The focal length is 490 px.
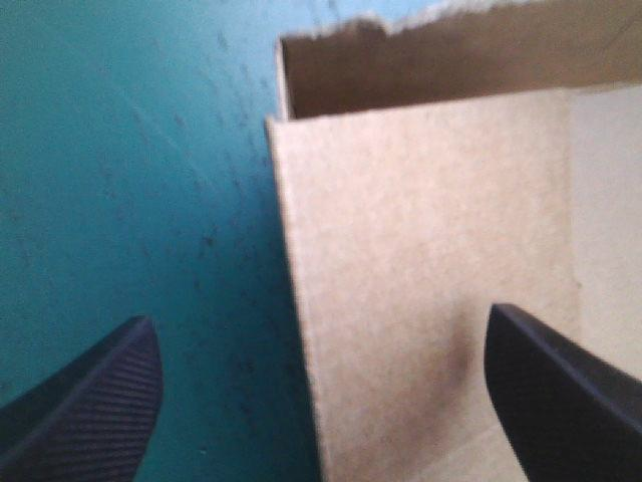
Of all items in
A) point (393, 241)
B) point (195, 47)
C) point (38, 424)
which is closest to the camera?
point (38, 424)

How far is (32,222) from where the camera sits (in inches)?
8.21

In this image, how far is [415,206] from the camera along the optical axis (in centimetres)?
11.2

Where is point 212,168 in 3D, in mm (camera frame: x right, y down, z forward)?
(-44, -20, 207)

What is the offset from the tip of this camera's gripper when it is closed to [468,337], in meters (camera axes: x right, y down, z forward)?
(0.036, -0.001, 0.005)

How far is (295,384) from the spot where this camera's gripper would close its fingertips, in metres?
0.107

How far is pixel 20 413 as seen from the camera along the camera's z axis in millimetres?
77

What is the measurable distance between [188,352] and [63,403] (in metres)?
0.140

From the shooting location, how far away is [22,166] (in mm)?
206

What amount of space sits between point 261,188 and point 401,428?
0.392 ft

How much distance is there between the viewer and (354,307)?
104 mm

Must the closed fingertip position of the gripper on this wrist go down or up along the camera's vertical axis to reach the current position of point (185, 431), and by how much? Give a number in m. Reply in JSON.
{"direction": "down", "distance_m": 0.063}

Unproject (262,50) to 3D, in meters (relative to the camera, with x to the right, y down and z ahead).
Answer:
(-0.022, -0.067, 0.201)

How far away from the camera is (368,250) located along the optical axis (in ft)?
0.344

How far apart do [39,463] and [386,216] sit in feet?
0.243

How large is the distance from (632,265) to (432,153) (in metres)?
0.138

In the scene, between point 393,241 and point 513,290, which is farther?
point 513,290

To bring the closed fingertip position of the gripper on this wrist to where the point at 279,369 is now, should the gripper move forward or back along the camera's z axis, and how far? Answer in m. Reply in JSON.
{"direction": "forward", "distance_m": 0.097}

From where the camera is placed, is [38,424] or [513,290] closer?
[38,424]

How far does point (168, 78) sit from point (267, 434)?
6.21 inches

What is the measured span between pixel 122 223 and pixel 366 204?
14.0 centimetres

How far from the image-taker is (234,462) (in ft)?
0.727

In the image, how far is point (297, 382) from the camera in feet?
0.714

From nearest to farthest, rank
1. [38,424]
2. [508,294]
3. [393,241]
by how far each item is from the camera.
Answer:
[38,424] < [393,241] < [508,294]

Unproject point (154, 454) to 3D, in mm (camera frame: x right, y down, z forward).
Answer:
(-71, 105, 221)

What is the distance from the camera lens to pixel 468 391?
0.126m
